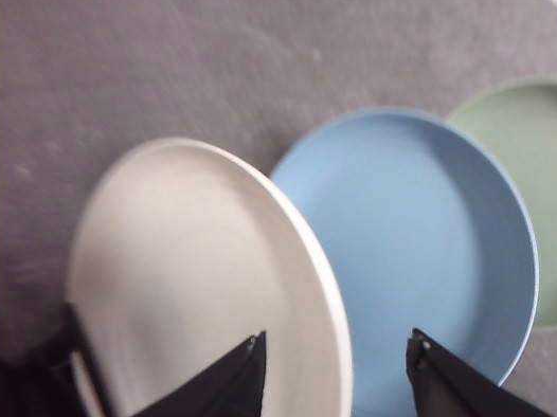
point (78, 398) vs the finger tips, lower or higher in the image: lower
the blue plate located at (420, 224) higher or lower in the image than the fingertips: higher
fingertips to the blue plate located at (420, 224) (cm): 18.6
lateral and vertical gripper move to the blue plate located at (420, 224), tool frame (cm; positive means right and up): 5.3, -2.1
